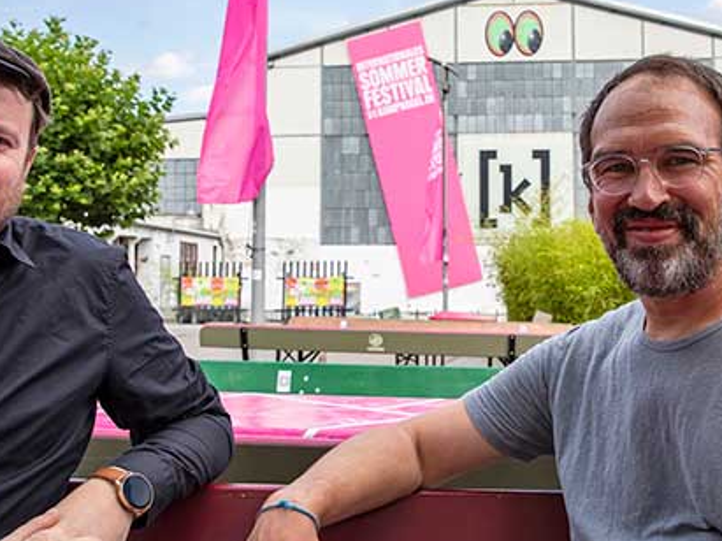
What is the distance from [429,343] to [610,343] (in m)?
5.15

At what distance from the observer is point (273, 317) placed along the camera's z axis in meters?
34.9

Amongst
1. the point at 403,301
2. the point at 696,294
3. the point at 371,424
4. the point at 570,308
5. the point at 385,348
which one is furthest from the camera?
the point at 403,301

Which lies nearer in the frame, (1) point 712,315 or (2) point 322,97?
(1) point 712,315

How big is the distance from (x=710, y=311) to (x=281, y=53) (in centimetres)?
4072

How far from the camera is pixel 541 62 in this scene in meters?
39.5

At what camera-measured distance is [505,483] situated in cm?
256

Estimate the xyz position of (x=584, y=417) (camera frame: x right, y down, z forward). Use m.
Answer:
(0.36, 0.23, 1.62)

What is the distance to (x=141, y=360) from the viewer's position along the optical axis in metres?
1.78

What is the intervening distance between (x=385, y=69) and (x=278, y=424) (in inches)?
1005

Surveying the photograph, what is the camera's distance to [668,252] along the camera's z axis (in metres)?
1.54

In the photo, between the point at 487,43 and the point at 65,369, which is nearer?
the point at 65,369

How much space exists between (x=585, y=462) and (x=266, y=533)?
502mm

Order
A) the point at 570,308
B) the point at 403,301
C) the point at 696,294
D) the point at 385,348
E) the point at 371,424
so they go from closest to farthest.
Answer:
the point at 696,294 < the point at 371,424 < the point at 385,348 < the point at 570,308 < the point at 403,301

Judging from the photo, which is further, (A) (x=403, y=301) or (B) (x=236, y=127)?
(A) (x=403, y=301)

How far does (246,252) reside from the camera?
129 feet

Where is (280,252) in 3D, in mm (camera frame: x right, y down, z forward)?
(-3064, -717, 39128)

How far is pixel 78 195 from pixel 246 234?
25.1 metres

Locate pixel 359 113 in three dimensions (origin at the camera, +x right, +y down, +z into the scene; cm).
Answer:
(-5, -618, 4001)

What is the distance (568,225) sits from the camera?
45.6ft

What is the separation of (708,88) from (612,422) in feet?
1.82

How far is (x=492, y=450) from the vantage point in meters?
1.81

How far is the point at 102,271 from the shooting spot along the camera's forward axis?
180cm
